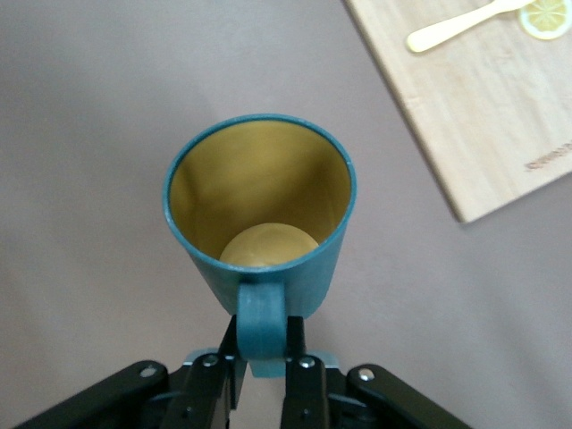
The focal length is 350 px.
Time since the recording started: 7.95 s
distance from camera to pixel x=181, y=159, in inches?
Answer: 5.8 inches
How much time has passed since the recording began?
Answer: 7.95 seconds
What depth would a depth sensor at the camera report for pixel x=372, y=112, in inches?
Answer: 15.2 inches
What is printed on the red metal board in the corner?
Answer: The board is light wood, not red metal.
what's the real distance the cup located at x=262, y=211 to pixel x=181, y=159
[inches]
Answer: 2.9 inches
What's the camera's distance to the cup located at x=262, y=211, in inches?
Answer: 8.3 inches
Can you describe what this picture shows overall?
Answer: A robot gripper is reaching toward a drinking vessel that stands on a plain greyish surface, viewed from above. In the upper right there is part of a wooden board with a pale utensil and a citrus slice on it.
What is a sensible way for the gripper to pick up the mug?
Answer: Close the jaws firmly on its handle and lift it slowly, keeping it upright.
